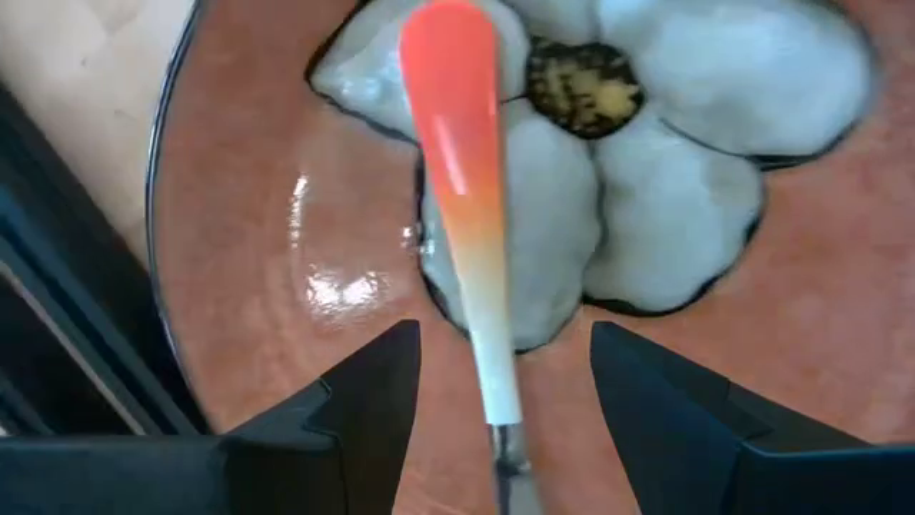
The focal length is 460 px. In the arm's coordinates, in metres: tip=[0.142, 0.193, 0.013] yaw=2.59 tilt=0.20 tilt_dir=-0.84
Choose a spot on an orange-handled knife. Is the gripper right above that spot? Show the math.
Orange-handled knife: pixel (465, 215)
Spot straight below the gripper: (511, 311)
Gap right in the image: about -0.011 m
Gap up in the image: about 0.027 m
Image right, in the arm's axes = (cos(yaw), sin(yaw)) = (cos(2.59), sin(2.59)) = (-0.852, 0.524)
Image up, in the arm's axes = (-sin(yaw), cos(yaw)) = (-0.524, -0.852)
Move = gap right * image right + gap up * image up = -0.011 * (-0.852, 0.524) + 0.027 * (-0.524, -0.852) = (-0.005, -0.029) m
Goal = tip + move = (0.142, 0.193) + (-0.005, -0.029) = (0.137, 0.164) m
Distance to move = sqrt((-0.005)^2 + (-0.029)^2) = 0.029 m
Lined up (within 0.02 m)? 0.029 >= 0.02, so no
